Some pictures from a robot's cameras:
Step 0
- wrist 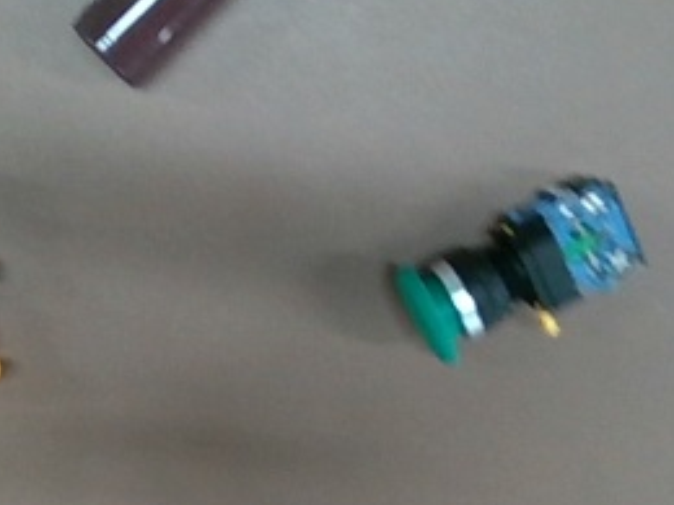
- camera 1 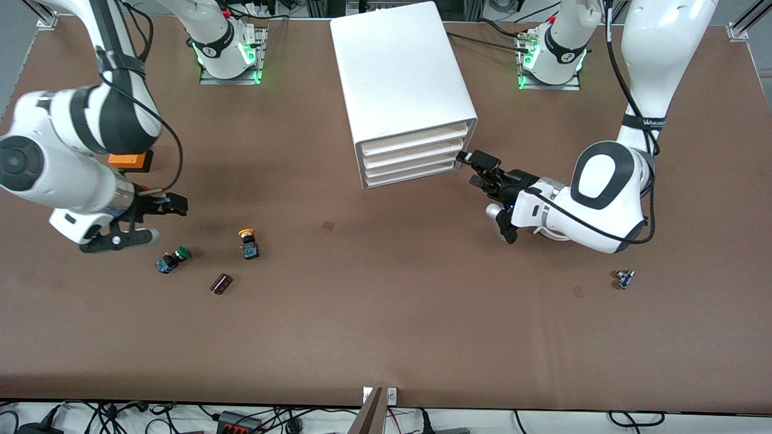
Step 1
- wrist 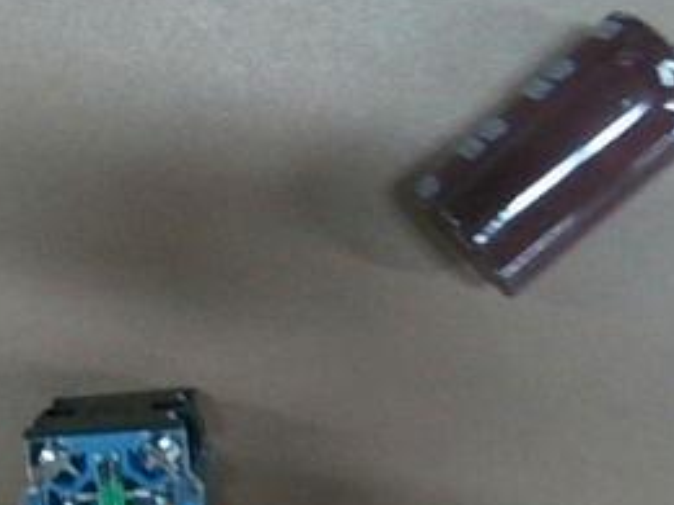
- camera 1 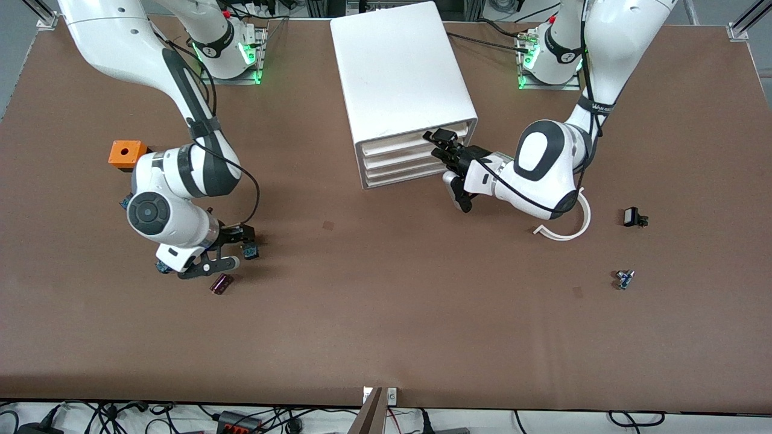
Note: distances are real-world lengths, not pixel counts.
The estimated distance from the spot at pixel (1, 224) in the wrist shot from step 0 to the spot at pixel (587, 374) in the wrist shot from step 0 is 224 mm.
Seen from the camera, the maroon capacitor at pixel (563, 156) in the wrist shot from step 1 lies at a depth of 192 mm.
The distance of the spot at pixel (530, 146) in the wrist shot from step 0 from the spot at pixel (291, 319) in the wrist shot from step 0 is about 105 mm.
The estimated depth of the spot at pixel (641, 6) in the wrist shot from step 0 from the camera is 362 mm.
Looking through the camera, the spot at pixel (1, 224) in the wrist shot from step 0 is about 355 mm away.
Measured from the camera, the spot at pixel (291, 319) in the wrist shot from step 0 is 371 mm away.
